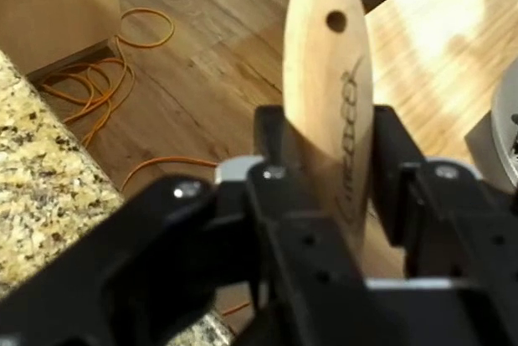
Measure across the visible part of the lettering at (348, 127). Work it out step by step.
Physical size: about 3.8 cm
Opposite edges: (346, 222), (350, 69)
Size in the image = sqrt((350 - 346)^2 + (222 - 69)^2) = 153 px
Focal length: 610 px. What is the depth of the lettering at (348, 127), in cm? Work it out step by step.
Distance = focal length * physical size / size in the image = 610 * 3.8 / 153 = 15.2 cm
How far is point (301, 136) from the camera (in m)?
0.15
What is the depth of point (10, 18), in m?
1.47
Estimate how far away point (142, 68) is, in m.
1.78
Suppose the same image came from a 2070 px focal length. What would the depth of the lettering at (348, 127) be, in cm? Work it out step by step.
Distance = focal length * physical size / size in the image = 2070 * 3.8 / 153 = 51.4 cm
